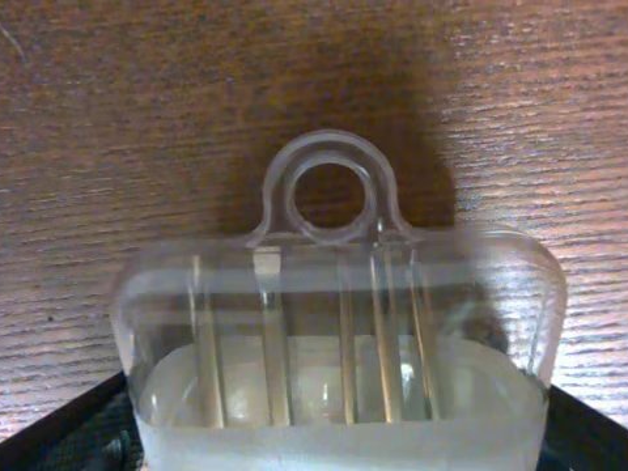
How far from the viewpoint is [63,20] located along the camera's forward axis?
79mm

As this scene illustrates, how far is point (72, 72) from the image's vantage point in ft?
0.266

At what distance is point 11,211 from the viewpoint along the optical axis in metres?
0.088

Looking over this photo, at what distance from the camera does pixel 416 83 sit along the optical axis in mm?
81

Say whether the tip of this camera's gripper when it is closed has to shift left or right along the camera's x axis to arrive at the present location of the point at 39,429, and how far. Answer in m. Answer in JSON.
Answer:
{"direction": "left", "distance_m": 0.045}

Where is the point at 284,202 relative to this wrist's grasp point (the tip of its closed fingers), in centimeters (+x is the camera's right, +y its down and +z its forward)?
(-0.8, -4.1, -0.8)

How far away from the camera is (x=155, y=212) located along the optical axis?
0.289 feet

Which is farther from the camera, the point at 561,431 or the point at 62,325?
the point at 62,325

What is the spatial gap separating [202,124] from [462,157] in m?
0.052

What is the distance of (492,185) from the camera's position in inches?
3.42

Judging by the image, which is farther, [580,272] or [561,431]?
[580,272]

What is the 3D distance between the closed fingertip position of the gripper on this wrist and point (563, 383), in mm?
57

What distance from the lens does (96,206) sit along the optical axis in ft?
0.288

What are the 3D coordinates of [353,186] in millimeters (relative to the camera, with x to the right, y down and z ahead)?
(8, -10, 86)

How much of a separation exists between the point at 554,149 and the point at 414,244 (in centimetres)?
3.5

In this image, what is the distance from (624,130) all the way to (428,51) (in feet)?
0.143

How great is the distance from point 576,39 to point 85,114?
0.096 metres

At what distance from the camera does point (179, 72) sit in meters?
0.081

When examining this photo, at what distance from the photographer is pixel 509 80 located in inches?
3.21

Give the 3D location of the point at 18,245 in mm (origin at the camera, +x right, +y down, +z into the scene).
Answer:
(-62, 2, 90)

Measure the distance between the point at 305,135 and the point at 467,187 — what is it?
0.035 meters

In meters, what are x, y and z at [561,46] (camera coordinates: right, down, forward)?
(0.048, -0.036, 0.080)
